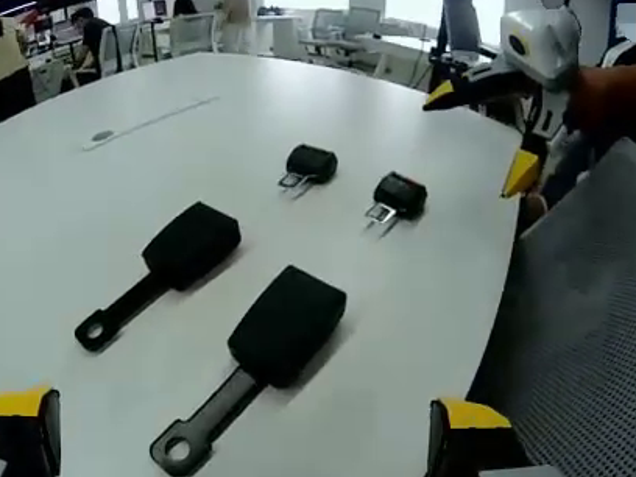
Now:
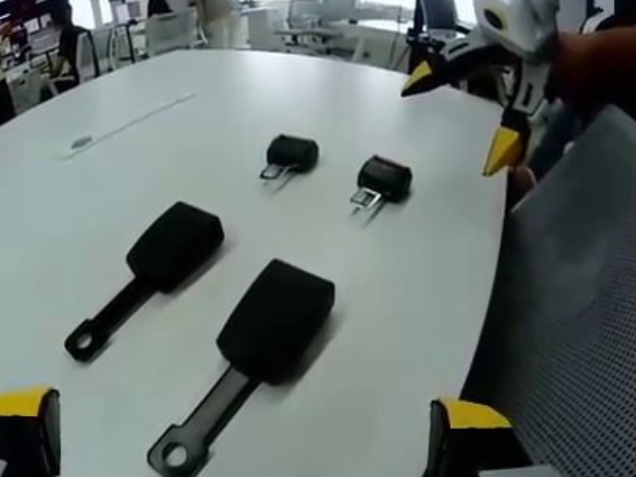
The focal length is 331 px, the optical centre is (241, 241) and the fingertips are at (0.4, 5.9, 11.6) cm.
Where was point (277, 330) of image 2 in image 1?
[287, 335]
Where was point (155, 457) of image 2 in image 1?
[157, 450]
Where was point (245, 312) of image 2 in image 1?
[257, 315]
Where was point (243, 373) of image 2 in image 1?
[251, 374]
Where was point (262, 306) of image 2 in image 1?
[274, 310]
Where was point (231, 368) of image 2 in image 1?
[239, 369]
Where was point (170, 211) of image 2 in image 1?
[189, 210]
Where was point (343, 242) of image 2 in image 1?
[357, 254]
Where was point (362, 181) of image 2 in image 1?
[378, 196]
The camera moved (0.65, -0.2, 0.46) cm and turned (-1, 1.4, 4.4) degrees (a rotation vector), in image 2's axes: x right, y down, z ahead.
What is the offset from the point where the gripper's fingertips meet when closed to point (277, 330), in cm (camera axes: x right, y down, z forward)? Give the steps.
In image 1: (287, 335)
Lens distortion: small
Without the rotation = (287, 335) rotated by (1, -1.4, -4.4) degrees = (285, 325)
Parallax in x = 285 - 277 = 8 px, too small to triangulate
Depth: about 18.7 cm
Right of the camera: about 2.1 cm
Down from the camera: about 5.2 cm
From the fingertips = (right, down, depth) - fingertips = (2.1, 5.2, 18.7) - (0.4, 5.9, 11.6) = (1.7, -0.7, 7.1) cm
Would the fingertips close on that exact spot? no
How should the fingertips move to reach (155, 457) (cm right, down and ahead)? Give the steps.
In image 1: (157, 450)
Lens distortion: too large to triangulate
Depth: about 15.5 cm
Right of the camera: about -5.0 cm
Down from the camera: about 12.3 cm
From the fingertips = (right, down, depth) - fingertips = (-5.0, 12.3, 15.5) - (0.4, 5.9, 11.6) = (-5.4, 6.4, 3.9) cm
Would the fingertips close on that exact spot? no
